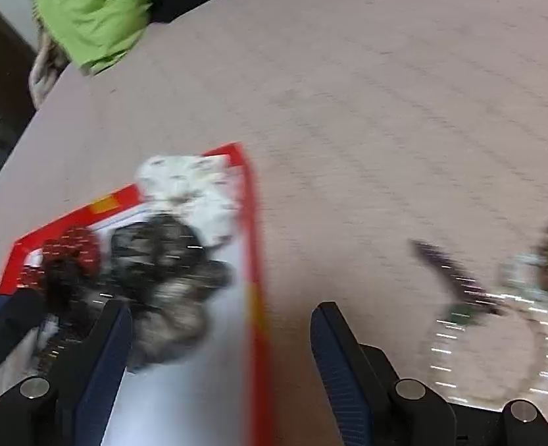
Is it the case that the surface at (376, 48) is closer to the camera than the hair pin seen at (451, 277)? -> no
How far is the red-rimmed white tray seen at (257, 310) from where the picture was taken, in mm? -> 220 mm
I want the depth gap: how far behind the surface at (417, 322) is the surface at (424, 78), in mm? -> 96 mm
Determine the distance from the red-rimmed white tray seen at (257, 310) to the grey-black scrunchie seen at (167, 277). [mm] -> 57 mm
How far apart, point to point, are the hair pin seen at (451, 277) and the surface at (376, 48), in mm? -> 237 mm
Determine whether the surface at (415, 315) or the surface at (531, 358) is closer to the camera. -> the surface at (531, 358)
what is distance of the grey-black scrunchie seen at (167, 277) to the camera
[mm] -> 231 mm
